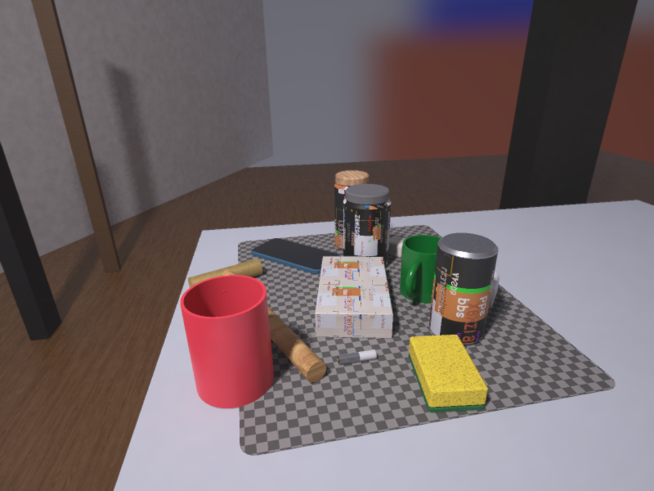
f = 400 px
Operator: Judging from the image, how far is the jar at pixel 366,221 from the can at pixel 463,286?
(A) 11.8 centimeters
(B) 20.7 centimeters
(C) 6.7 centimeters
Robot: (B) 20.7 centimeters
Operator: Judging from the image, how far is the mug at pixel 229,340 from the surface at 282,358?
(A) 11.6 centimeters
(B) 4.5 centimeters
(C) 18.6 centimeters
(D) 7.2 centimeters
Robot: (A) 11.6 centimeters
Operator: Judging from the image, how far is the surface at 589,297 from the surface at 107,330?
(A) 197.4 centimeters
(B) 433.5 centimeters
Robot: (A) 197.4 centimeters
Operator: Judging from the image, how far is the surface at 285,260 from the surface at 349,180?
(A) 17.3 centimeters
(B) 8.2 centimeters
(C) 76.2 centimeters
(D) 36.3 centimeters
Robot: (A) 17.3 centimeters
